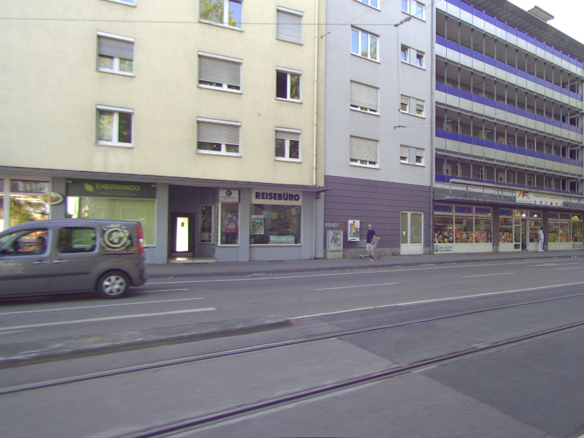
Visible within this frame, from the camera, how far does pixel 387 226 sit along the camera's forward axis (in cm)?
1944

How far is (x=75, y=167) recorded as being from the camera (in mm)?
12876

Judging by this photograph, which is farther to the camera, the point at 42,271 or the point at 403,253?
the point at 403,253

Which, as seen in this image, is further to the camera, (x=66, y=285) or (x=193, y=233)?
(x=193, y=233)

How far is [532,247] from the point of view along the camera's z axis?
25945 millimetres

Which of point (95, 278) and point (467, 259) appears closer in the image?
point (95, 278)

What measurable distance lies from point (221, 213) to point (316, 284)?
35.3 ft

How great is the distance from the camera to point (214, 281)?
10353mm

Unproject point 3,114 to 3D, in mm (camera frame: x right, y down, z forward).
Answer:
(-10151, -3554, 13440)

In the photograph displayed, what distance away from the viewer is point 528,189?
23.7 metres

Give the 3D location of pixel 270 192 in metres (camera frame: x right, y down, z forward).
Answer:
(-0.95, -1.17, 16.62)

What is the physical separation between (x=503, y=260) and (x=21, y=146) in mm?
21157

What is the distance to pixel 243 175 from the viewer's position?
16.1 meters

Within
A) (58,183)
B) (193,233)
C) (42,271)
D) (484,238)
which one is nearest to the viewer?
(42,271)

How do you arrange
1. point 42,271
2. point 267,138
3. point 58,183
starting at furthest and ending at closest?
point 267,138, point 58,183, point 42,271

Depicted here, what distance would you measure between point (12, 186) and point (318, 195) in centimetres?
1184

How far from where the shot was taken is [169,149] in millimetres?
15180

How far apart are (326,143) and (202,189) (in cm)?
649

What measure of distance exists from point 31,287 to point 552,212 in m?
33.4

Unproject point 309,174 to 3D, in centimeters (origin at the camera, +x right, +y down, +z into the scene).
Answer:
(87, -204, 1716)

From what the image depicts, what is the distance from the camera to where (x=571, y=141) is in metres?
29.1

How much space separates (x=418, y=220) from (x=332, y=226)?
21.2 ft

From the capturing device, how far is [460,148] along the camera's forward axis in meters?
22.6
